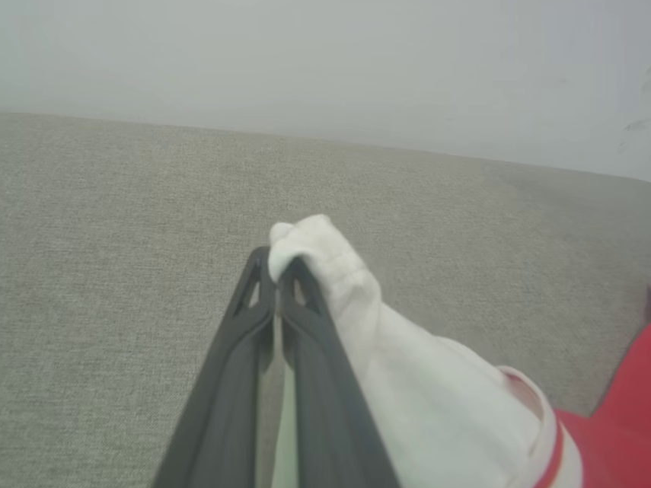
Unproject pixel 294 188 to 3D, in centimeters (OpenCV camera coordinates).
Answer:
(-2.7, -4.8, 31.9)

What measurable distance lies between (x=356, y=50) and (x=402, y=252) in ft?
1.203

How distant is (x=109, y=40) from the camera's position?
45.2 centimetres

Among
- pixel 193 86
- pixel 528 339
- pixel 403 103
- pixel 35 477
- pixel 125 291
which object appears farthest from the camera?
pixel 403 103

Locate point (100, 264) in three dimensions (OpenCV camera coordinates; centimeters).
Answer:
(-13.7, 1.3, 21.5)

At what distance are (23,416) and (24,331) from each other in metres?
0.045

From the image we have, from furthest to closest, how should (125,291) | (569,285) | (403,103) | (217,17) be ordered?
(403,103) > (217,17) > (569,285) > (125,291)

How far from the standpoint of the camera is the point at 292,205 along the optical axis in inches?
11.72

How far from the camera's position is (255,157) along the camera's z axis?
35.1 cm

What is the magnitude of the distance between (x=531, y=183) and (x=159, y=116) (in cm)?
50.7

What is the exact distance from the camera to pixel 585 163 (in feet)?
2.408

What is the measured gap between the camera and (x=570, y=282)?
303 mm

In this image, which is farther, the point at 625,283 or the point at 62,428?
the point at 625,283

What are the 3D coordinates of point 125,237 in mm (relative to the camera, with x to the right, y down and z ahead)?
(-132, -4, 235)

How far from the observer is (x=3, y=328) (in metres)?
0.174

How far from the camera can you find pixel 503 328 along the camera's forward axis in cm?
25.1

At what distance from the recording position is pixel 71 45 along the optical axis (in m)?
0.447

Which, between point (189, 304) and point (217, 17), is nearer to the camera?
point (189, 304)

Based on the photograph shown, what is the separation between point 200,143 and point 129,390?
254 mm

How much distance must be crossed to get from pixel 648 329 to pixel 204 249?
12.54 inches

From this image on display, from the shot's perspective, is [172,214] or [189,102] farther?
[189,102]

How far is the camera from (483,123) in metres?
0.639

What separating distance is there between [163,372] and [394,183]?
0.266m
